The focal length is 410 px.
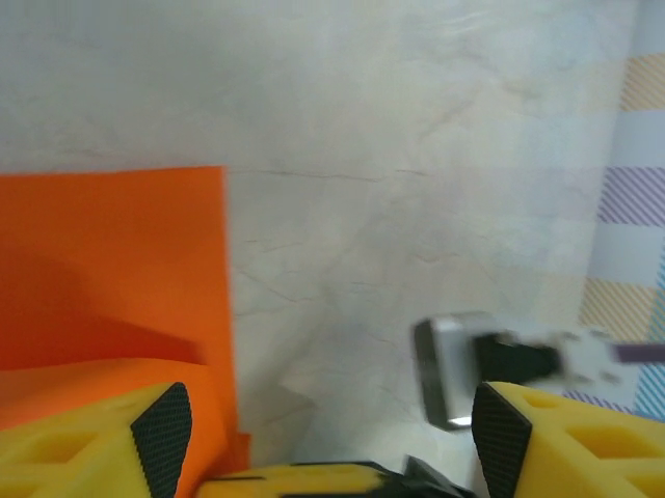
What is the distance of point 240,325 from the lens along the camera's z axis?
0.148 metres

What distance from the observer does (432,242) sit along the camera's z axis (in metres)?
0.240

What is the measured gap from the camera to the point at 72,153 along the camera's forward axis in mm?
102

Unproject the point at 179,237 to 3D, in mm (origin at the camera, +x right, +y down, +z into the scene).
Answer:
(-46, -4, 126)

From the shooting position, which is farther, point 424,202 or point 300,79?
point 424,202

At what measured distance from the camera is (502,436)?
79 mm

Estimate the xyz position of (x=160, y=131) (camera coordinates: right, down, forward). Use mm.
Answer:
(-48, -35, 118)

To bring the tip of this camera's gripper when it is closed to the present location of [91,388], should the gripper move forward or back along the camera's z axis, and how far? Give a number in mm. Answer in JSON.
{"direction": "forward", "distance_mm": 17}

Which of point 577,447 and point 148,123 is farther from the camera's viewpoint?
point 148,123

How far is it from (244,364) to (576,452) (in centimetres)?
11.4

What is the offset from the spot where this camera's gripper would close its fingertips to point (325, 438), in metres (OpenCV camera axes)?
(-0.001, 0.054, 0.100)

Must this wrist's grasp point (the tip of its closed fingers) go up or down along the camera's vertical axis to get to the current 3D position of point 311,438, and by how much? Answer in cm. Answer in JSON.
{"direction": "down", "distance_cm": 5.1}

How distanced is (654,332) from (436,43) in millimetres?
568

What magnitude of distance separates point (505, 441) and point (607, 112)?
1.984ft

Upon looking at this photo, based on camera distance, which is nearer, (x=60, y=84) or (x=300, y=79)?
(x=60, y=84)

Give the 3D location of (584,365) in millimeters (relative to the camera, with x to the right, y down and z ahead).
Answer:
(82, 37, 129)

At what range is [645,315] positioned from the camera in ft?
1.854

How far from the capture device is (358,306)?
0.648 ft

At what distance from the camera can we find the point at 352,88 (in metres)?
0.173

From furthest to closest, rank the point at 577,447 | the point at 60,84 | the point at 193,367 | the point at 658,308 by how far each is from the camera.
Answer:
the point at 658,308, the point at 193,367, the point at 60,84, the point at 577,447

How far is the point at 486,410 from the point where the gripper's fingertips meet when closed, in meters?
0.034

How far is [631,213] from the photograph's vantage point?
584 millimetres

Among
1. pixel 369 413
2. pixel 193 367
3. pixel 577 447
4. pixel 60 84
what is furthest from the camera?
pixel 369 413

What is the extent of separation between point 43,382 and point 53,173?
0.053 meters

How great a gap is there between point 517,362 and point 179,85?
139mm

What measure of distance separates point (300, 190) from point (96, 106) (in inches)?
2.97

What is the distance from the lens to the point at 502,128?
0.291m
